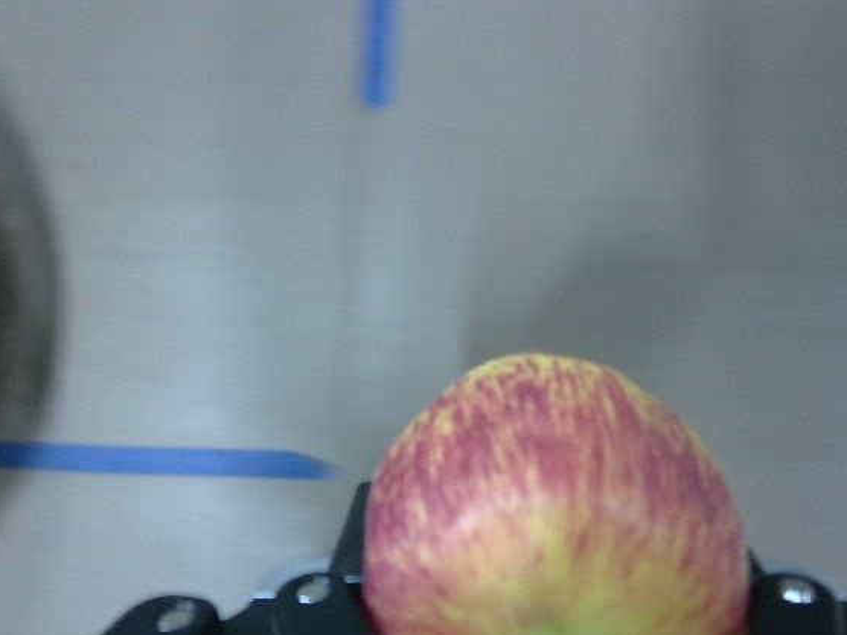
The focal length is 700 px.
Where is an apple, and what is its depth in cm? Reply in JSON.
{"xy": [550, 515], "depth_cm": 9.2}
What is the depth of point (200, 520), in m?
0.222
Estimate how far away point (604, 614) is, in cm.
9.2
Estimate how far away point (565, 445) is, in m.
0.098
